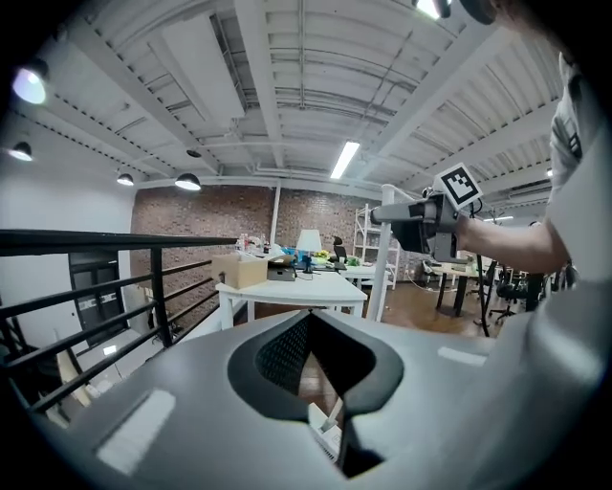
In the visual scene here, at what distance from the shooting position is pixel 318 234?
4.004 ft

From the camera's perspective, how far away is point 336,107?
1688mm

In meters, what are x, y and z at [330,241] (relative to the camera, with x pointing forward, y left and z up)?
(3.842, -0.635, -0.006)

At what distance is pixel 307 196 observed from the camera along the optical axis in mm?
3820

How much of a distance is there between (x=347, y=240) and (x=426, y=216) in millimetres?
3790

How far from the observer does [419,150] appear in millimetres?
2228

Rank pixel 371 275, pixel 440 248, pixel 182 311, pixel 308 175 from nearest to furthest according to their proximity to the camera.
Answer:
pixel 440 248
pixel 182 311
pixel 371 275
pixel 308 175

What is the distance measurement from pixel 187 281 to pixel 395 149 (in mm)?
6307

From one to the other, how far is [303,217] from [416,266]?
394.9 cm

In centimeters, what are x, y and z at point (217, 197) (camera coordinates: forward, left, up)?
(364.2, 252.5, 124.2)

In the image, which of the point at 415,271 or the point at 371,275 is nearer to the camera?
the point at 371,275

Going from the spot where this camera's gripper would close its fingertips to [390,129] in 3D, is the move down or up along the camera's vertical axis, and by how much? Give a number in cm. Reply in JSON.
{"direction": "up", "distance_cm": 180.0}

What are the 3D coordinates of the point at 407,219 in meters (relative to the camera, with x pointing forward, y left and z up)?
(0.211, -0.168, 0.036)

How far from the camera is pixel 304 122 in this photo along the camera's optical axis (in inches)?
82.47

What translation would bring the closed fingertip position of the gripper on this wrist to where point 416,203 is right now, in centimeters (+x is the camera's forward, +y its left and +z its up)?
(9.2, -17.3, 11.6)

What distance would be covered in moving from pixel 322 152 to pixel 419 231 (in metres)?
3.38

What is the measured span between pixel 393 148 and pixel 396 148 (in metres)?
0.69

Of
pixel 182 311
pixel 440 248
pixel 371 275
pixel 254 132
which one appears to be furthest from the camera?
pixel 254 132

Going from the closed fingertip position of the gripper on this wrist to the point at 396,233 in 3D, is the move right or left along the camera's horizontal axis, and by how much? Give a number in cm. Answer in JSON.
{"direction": "right", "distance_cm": 17.4}

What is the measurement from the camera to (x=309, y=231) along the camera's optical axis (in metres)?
1.18

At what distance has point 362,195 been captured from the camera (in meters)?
3.89

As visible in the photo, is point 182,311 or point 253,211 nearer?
point 182,311

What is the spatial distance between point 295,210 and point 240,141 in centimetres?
208.8

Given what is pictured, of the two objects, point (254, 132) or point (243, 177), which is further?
point (243, 177)

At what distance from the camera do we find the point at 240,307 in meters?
1.88

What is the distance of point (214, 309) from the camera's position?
4.524 feet

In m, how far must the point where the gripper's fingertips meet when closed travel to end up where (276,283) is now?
0.79
